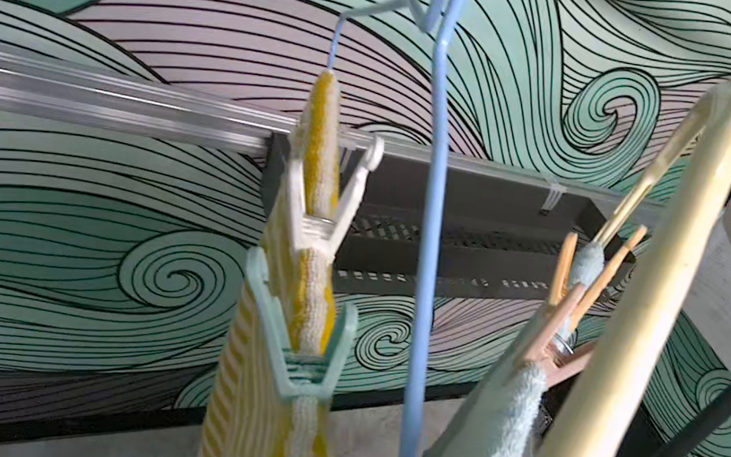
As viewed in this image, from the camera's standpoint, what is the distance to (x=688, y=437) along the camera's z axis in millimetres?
470

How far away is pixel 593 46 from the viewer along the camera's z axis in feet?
1.891

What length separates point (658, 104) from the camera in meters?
0.645

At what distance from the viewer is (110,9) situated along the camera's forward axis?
1.530 ft

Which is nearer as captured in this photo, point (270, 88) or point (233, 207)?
point (270, 88)

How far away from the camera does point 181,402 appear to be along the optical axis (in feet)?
2.424

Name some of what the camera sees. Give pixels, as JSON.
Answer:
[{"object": "mint clothespin", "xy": [304, 365]}, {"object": "cream hanger", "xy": [632, 350]}]

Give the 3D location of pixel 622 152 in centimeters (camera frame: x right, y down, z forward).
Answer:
(34.7, -9.8, 67.9)

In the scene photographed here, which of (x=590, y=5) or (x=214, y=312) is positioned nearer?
(x=590, y=5)

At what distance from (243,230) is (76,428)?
293mm

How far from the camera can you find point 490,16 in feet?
1.746

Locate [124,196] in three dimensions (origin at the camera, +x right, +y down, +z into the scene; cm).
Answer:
(-21.1, -2.1, 56.4)

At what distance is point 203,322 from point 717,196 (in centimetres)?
63.0

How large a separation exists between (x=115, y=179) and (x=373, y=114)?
0.237m

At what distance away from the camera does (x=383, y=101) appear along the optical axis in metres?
0.559

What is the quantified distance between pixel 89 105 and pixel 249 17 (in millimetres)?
135

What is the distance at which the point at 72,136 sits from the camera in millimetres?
520

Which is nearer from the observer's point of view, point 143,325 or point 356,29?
point 356,29
